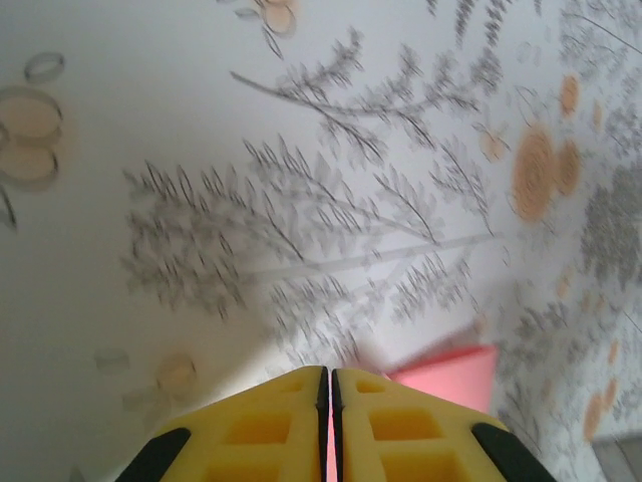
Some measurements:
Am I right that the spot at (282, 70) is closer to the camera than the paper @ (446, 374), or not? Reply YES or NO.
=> YES
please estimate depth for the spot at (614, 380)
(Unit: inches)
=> 12.7
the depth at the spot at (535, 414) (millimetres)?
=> 223
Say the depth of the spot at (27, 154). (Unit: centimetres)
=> 6.8
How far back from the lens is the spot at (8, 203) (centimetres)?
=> 6.7
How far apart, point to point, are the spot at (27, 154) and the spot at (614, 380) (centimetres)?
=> 41.0
